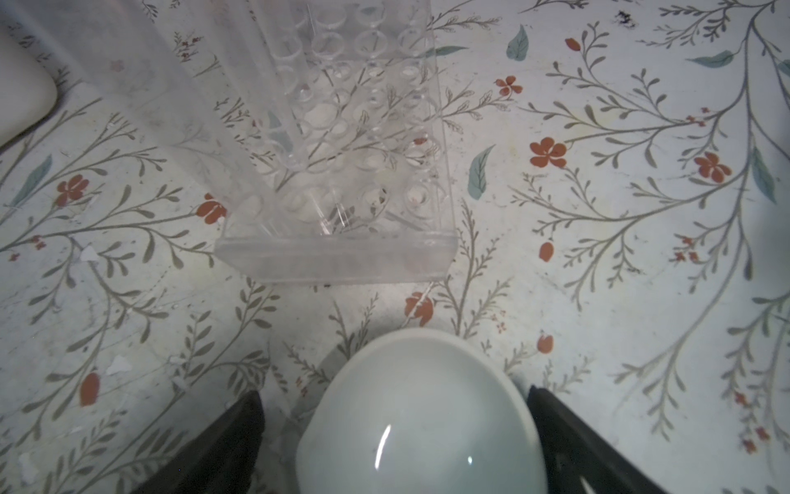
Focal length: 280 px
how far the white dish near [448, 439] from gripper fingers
2.0 cm
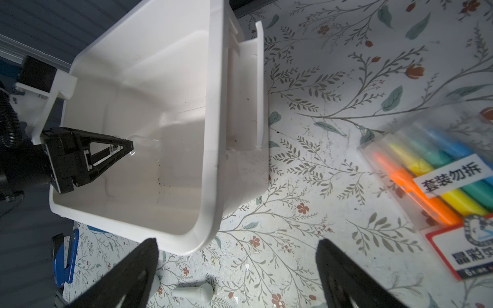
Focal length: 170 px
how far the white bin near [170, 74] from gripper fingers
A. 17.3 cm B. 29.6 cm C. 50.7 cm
B
